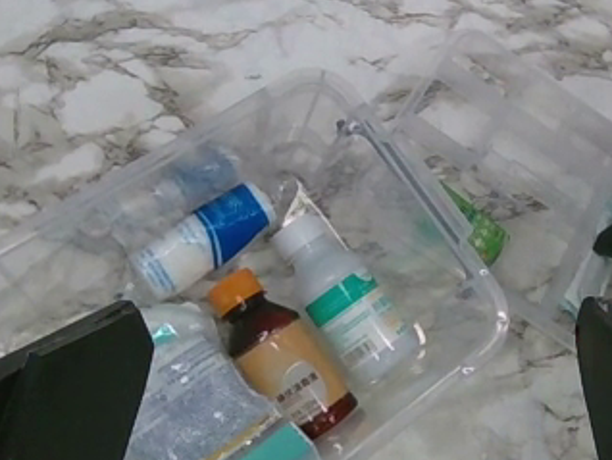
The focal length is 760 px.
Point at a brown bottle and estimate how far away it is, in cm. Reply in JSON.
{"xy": [278, 355], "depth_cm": 39.9}
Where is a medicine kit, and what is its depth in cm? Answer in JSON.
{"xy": [320, 260], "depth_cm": 42.3}
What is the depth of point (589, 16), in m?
0.575
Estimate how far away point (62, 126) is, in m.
0.446
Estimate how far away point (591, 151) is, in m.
0.542
